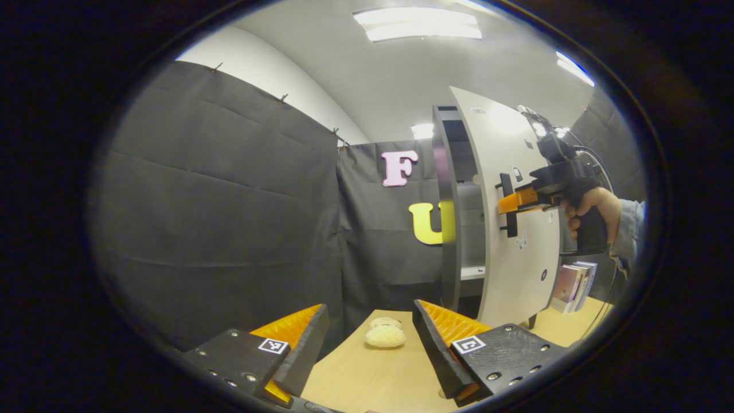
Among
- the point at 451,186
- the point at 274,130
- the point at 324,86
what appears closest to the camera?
the point at 451,186

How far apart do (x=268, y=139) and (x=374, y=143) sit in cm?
103.3

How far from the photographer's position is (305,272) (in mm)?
959

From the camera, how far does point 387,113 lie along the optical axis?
280.8cm

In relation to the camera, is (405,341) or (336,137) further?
(336,137)

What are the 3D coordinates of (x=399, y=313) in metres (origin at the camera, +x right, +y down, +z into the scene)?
(0.194, 0.691, 0.902)

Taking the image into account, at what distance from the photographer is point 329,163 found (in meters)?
1.392

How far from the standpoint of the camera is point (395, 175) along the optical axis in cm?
149.7

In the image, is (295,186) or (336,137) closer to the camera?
(295,186)

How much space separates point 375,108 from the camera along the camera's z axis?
265.5 centimetres

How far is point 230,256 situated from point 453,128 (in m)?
1.082

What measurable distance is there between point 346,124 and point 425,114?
142.1 cm

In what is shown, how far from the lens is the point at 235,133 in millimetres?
621

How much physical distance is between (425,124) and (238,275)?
12.166 ft

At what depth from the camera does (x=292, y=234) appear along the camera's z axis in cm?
93.4

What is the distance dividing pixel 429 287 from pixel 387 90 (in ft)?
9.221

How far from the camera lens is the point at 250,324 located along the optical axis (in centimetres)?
53.3

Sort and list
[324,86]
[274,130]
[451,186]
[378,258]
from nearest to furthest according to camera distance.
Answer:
[451,186], [274,130], [378,258], [324,86]

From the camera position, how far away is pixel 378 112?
2.779 metres

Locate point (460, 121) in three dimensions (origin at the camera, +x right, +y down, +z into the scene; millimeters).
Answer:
(357, -380, 562)

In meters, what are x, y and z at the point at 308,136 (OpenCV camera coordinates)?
(-0.417, -0.586, 1.164)

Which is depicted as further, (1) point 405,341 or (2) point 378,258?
(2) point 378,258

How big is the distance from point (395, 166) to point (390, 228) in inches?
23.98
